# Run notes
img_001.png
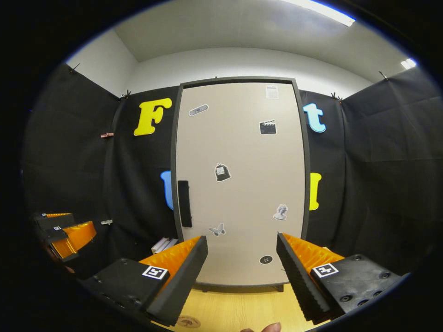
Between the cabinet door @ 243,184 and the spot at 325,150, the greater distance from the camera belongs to the spot at 325,150.
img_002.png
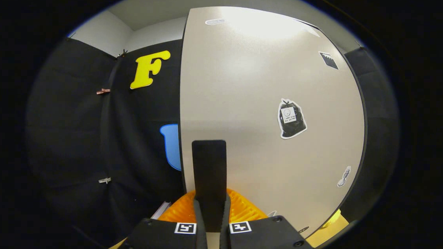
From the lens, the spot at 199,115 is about 13.5cm away.
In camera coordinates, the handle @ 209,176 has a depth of 10.4cm.
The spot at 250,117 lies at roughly 13.4cm from the camera.
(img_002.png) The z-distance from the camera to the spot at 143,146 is 58.1cm.
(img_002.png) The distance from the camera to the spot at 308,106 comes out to 13.3cm.
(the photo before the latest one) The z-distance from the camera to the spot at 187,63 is 99.4cm.
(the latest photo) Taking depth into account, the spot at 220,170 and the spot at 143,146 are 64.1cm apart.
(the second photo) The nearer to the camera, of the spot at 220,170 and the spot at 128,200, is the spot at 220,170.
